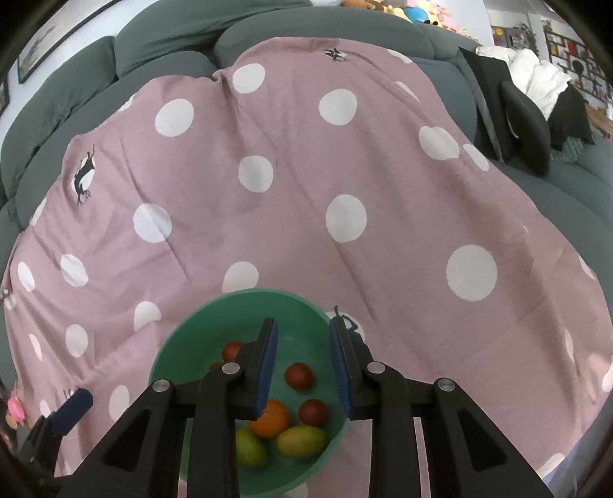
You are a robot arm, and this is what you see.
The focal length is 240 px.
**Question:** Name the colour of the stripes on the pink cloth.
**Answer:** No stripes; it has white dots

**Question:** Which of the orange at (270,420) and the surface at (164,271) is at the front, depth-wise?
**Answer:** the orange at (270,420)

**Question:** Estimate depth: the surface at (473,160). (Unit: centimetres)
**Answer:** 24.7cm

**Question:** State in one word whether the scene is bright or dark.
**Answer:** Bright

**Question:** Camera-to-red tomato at (299,376) range (centimetres)?
**Answer:** 21.6cm

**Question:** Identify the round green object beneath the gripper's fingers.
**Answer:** A bowl holding fruit

**Question:** depth of the surface at (176,229)
(Unit: centimetres)
**Answer:** 34.4cm

